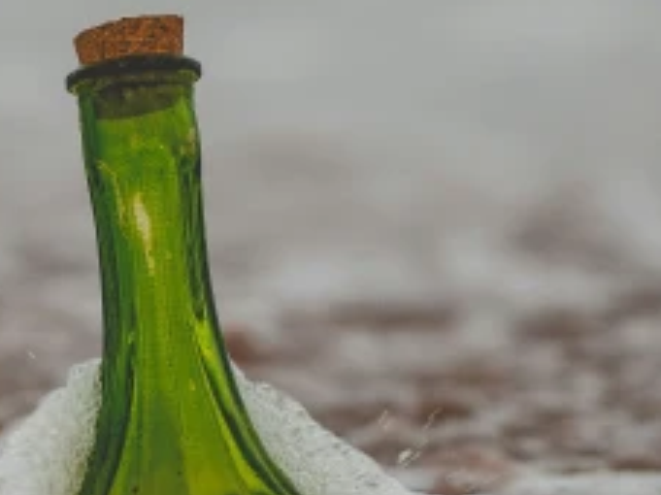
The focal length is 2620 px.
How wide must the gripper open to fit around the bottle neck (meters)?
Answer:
roughly 0.026 m
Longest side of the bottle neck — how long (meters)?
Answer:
Maybe 0.080 m.
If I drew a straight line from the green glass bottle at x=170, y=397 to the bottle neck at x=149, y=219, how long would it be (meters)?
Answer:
About 0.046 m, straight-line.
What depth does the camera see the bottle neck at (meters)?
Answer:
Somewhere near 0.645 m.
